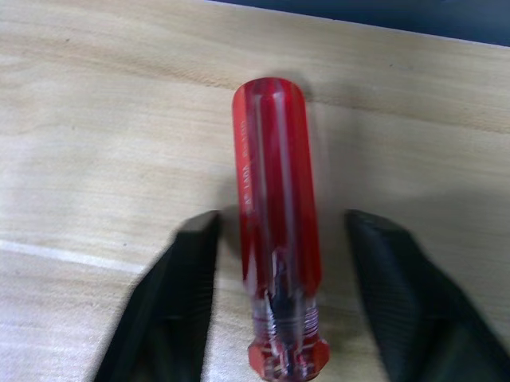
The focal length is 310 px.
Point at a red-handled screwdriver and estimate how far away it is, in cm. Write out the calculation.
Location: (278, 207)
Edge pixels: (239, 233), (317, 226)
Span in the image = √((317 − 239)² + (233 − 226)²) = 78 px
True span ≈ 2.4 cm
Depth = focal length × true span ÷ span in the image = 310 × 2.4 ÷ 78 = 9.5 cm
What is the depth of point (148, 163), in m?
0.110
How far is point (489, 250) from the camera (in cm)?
10.3
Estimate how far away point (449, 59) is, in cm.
11.7
